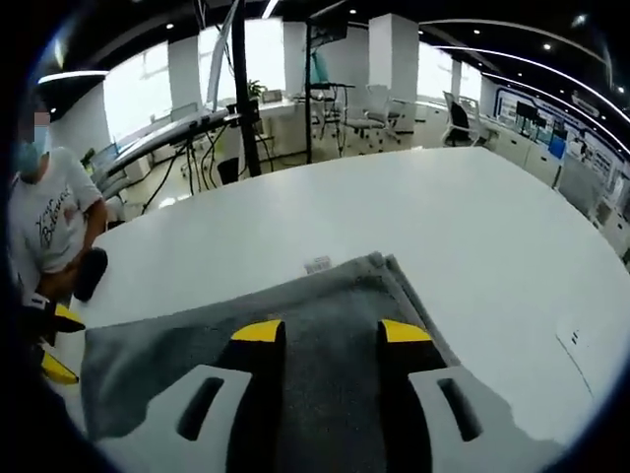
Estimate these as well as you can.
(1) Which is farther away in this picture, point (443, 315) or point (406, 128)? Format: JSON
Solution: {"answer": "point (406, 128)"}
(2) Need depth of point (420, 127) from the camera. (in cm) Format: JSON
Solution: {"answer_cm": 323.4}
(3) Check: point (395, 80) nearer than 100cm to camera? Format: JSON
Solution: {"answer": false}
(4) Relative to point (192, 335), how far back does point (451, 218) sit? (in cm) Format: JSON
Solution: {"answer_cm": 11.9}
(5) Please tell me the depth of point (380, 258) as seen from the camera. (in cm) Format: JSON
Solution: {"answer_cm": 16.5}
(6) Between point (451, 218) and point (420, 127), how far is it? (in cm) Format: JSON
Solution: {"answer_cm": 386.7}
